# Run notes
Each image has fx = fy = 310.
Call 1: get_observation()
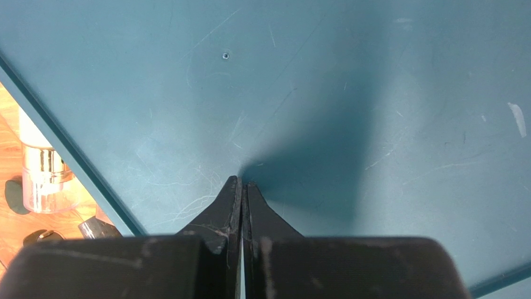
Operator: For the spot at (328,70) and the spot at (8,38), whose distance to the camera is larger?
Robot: the spot at (8,38)
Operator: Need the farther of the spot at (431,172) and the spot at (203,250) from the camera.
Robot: the spot at (431,172)
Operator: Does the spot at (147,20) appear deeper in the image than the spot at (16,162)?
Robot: no
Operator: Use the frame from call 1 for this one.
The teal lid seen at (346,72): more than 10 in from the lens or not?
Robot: no
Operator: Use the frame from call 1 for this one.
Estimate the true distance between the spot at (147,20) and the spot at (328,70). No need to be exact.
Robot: 4 in
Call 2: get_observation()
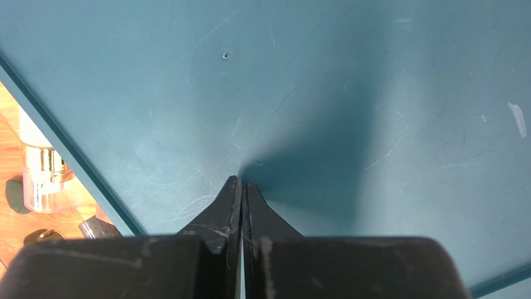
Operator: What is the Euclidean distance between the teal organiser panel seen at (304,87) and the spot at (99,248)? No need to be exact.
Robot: 5 in
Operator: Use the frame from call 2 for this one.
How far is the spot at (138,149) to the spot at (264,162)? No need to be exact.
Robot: 3 in
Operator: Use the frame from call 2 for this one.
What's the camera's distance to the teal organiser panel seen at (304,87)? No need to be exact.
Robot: 6 in
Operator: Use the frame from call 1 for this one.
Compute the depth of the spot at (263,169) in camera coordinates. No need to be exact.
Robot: 6 in
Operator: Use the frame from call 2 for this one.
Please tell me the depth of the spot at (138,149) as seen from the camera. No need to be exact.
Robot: 7 in
